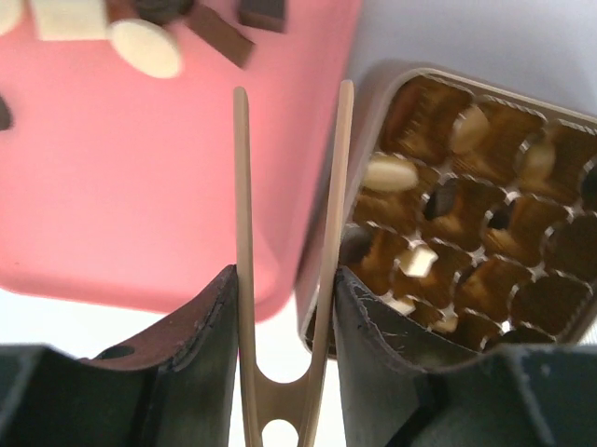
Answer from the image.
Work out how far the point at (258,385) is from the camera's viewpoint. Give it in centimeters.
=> 12.9 cm.
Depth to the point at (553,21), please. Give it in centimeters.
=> 23.9 cm.
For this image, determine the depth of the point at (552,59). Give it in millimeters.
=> 247 mm.
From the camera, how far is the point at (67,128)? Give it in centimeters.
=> 24.5 cm.
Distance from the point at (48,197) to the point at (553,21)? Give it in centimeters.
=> 33.4 cm.
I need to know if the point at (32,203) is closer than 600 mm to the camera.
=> Yes.
